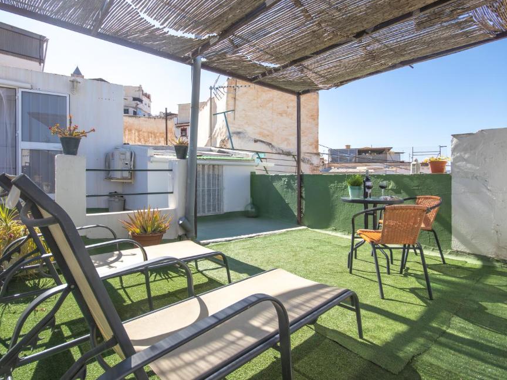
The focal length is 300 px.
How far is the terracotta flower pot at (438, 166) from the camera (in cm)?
497.7
